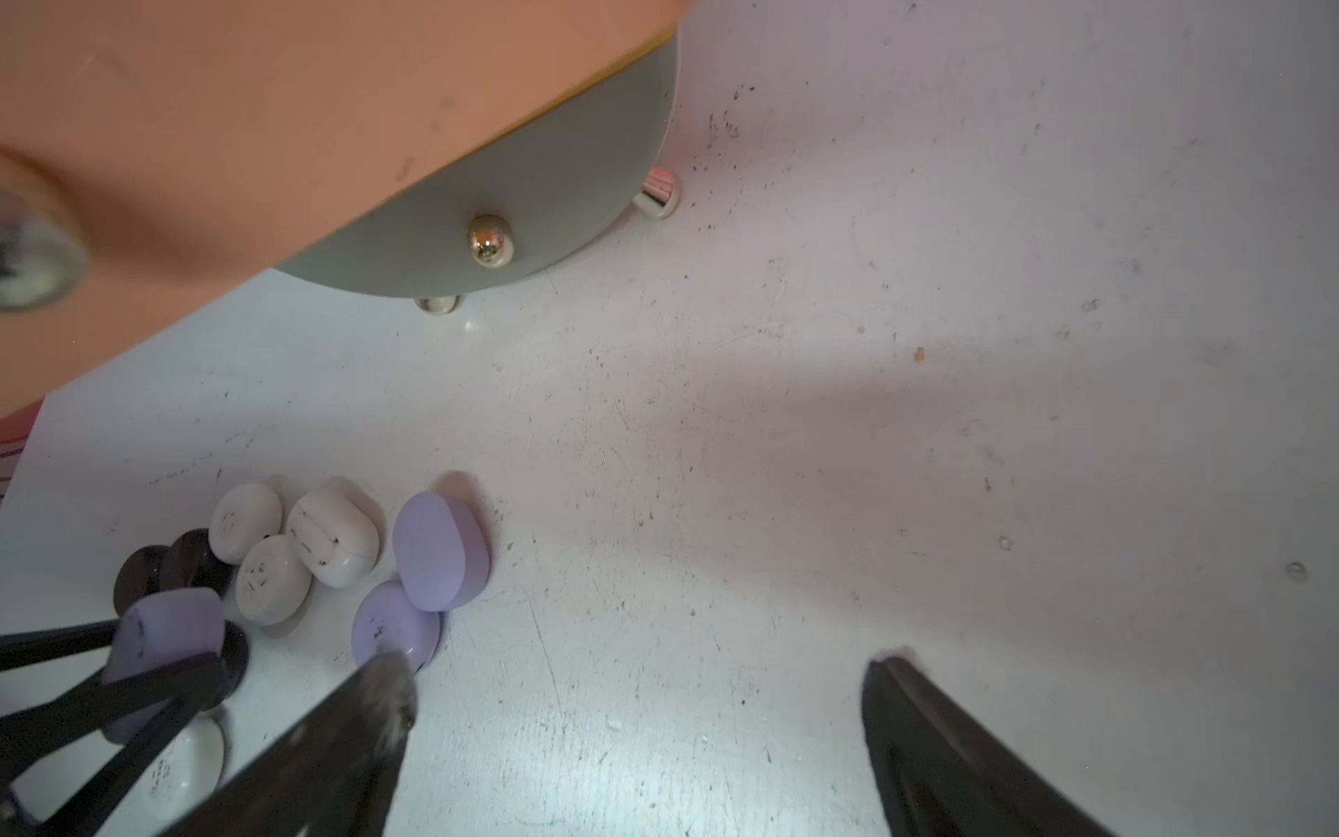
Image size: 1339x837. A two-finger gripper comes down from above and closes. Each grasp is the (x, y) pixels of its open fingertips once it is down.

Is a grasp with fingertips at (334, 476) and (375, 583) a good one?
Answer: Yes

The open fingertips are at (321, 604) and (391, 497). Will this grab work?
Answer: Yes

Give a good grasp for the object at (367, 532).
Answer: [[319, 594], [370, 482]]

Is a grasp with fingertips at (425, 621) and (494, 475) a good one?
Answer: No

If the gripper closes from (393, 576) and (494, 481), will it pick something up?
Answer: Yes

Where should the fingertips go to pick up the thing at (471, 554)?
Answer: [[446, 476], [476, 626]]

